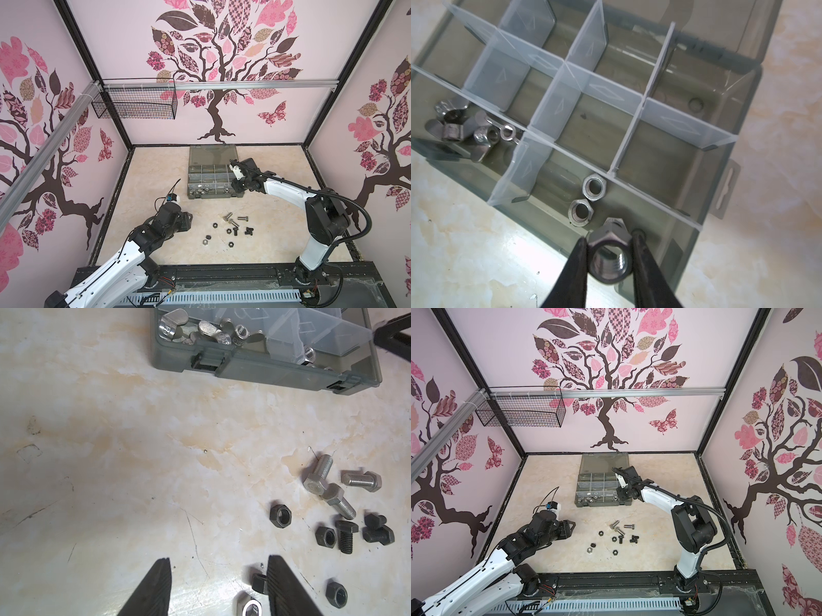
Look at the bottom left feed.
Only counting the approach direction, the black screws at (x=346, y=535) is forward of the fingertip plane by 0.13 metres.
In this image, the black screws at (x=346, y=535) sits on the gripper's right.
